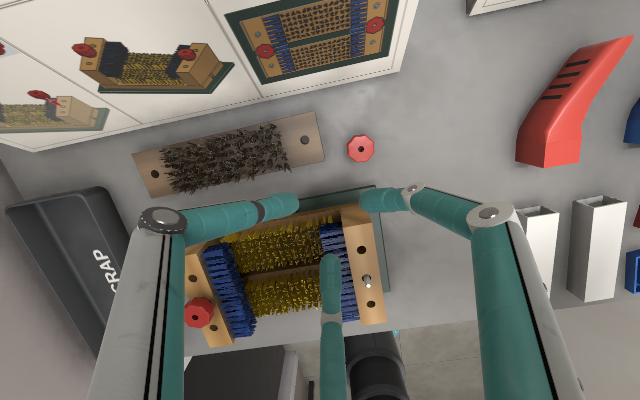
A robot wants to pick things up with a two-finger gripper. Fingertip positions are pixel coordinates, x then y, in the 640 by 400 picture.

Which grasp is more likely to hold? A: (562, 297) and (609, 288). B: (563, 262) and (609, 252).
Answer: B

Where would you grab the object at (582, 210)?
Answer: [[553, 246], [624, 233]]

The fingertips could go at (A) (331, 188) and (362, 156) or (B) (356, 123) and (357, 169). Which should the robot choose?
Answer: B

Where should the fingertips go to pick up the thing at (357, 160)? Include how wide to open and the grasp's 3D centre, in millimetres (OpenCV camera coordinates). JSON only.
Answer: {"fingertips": [[343, 163], [376, 129]], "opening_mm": 51, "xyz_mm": [44, -59, 287]}

